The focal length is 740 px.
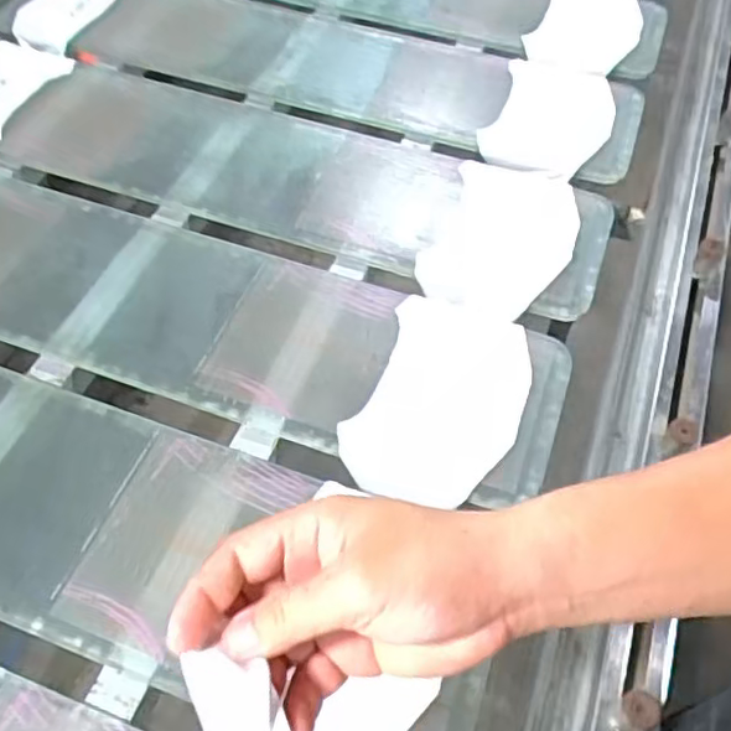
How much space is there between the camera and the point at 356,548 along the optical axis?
29.5 cm

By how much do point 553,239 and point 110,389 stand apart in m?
0.500

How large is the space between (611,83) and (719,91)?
13.8 centimetres

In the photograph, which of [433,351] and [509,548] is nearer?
[509,548]

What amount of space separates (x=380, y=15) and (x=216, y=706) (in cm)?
99.1

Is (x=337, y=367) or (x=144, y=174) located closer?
(x=337, y=367)

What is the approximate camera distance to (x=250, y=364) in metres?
0.718

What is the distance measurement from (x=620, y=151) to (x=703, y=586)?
0.740m

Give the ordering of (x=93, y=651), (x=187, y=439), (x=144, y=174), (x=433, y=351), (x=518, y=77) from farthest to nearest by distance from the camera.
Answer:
(x=518, y=77) > (x=144, y=174) > (x=433, y=351) > (x=187, y=439) > (x=93, y=651)

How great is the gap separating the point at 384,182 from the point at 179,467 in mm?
417

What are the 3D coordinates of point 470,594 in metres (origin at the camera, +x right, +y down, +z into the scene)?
(0.041, 0.091, 0.294)

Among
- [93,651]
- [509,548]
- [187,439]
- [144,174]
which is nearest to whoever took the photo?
[509,548]

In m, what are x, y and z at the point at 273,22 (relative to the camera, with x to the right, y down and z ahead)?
(-0.133, -0.494, 1.071)

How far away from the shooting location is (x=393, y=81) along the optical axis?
0.987 m

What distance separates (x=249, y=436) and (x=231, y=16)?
2.278ft

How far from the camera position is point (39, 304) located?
74.6cm

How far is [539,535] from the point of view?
309 millimetres

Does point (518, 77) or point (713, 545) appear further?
point (518, 77)

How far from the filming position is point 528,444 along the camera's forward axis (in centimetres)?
67.5

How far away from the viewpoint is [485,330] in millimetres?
761

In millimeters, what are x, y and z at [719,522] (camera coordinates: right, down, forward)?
(154, 68, 324)

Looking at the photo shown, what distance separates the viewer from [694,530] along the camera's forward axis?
0.322 meters

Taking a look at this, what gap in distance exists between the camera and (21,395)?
2.274ft
